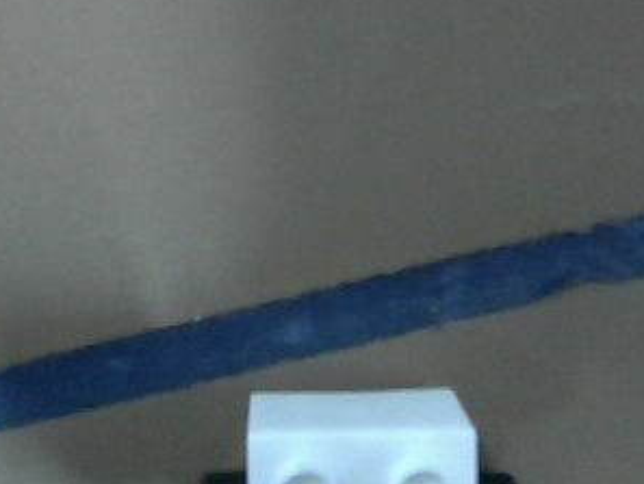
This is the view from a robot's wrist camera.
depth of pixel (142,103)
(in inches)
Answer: Roughly 6.5 in
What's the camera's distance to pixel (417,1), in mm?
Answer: Roughly 165 mm
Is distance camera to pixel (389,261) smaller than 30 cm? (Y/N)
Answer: Y
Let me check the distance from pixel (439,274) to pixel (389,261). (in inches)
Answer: Roughly 0.3 in
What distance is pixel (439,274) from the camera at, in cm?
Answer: Roughly 17.1 cm
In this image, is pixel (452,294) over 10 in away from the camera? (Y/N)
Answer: N
